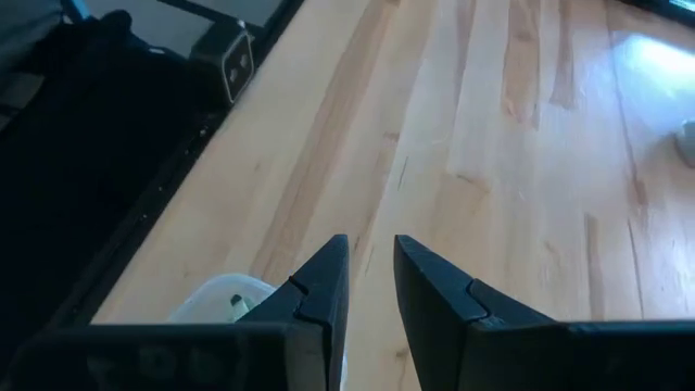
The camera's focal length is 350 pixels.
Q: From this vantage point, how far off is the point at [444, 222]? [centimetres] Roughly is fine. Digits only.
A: 28
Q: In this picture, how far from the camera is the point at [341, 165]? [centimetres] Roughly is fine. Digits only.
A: 29
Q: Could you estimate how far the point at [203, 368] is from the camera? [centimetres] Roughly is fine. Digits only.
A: 3
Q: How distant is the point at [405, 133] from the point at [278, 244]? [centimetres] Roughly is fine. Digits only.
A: 15
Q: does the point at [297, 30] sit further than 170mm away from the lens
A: yep
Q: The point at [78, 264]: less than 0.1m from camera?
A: nope
